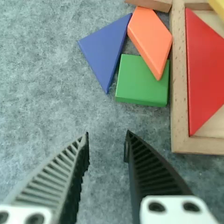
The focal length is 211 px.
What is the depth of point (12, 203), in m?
0.08
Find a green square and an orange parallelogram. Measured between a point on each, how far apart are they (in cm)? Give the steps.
Green square: at (141, 84), depth ≈ 14.1 cm
Orange parallelogram: at (151, 39), depth ≈ 14.6 cm
Offset in the image plane ≈ 3.2 cm
Depth offset = 14.6 − 14.1 = 0.5 cm
Total distance = √(offset in the image plane² + depth offset²) = √(3.2² + 0.5²) = 3.2 cm
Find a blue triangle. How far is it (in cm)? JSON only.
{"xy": [103, 51], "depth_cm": 15.0}
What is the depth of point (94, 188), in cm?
13.7
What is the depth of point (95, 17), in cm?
16.3
